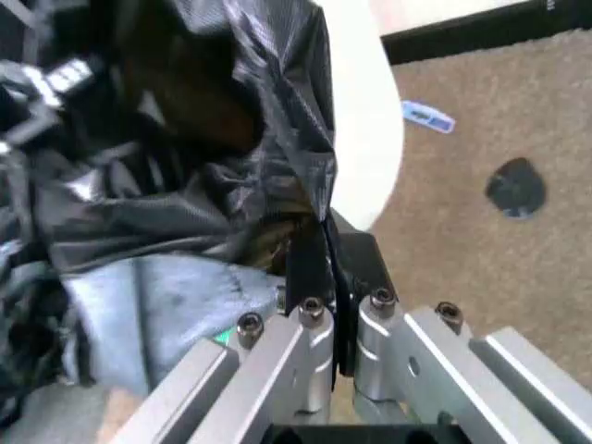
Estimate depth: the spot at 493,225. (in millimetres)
395 millimetres
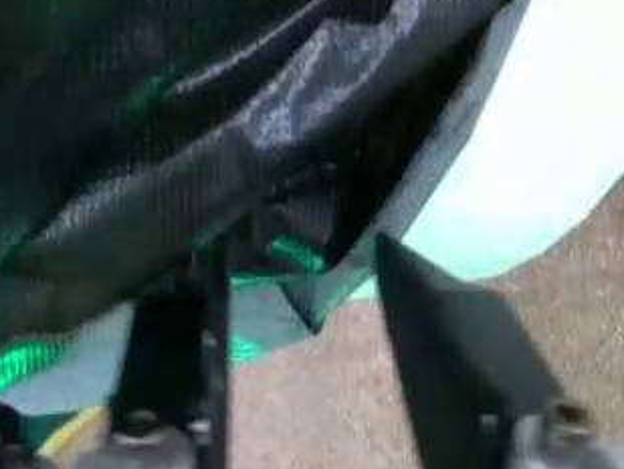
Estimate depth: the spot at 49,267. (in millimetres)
105 millimetres
